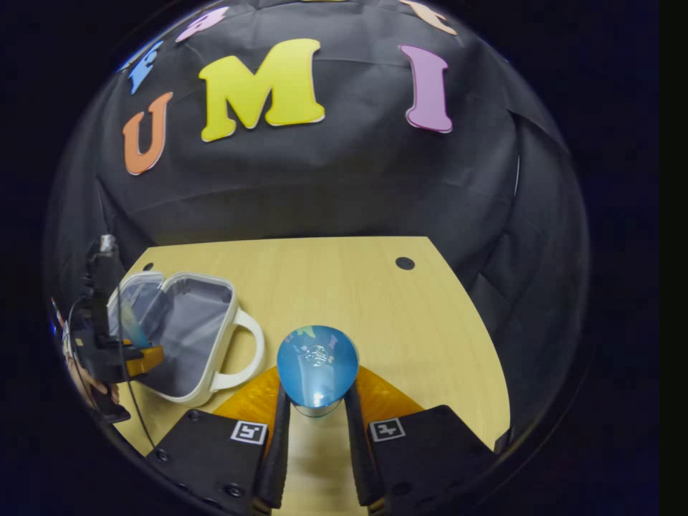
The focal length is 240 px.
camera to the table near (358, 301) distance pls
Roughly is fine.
48 centimeters.
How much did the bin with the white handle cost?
The photo doesn't show its price, so I can't tell.
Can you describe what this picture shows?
A gripper with orange fingertips holds a shiny blue-topped object over a light wooden table, with a white-handled bin to the left and colourful letters on a black cloth behind.
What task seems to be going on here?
A gripper seems to be picking up or moving an object at a table.
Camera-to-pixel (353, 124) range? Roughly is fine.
53 centimeters.
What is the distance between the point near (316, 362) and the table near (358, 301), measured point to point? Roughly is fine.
40 centimeters.
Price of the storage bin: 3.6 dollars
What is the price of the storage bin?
3.6 dollars
